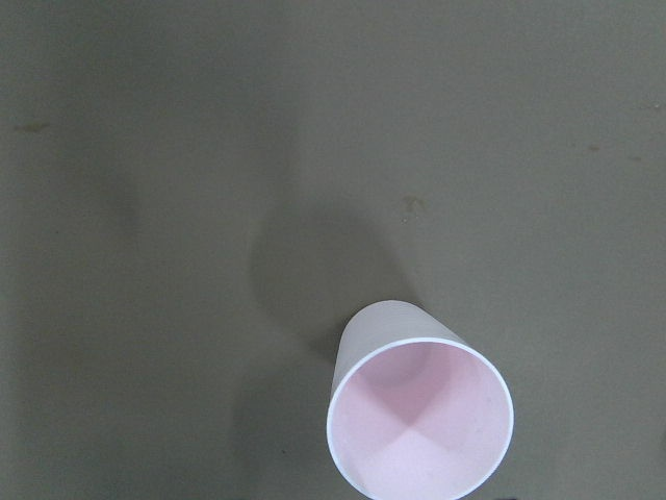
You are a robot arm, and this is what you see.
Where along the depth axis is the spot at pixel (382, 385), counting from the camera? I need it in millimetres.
Somewhere near 279 millimetres.
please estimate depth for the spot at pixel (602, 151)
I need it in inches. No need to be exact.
The depth is 10 inches.
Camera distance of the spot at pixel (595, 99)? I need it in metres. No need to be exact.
About 0.25 metres.
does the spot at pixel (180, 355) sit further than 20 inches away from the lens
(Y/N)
N
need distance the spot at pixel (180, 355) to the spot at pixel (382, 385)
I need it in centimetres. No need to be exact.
It comes to 12 centimetres.
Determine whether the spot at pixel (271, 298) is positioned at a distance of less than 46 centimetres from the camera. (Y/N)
Y
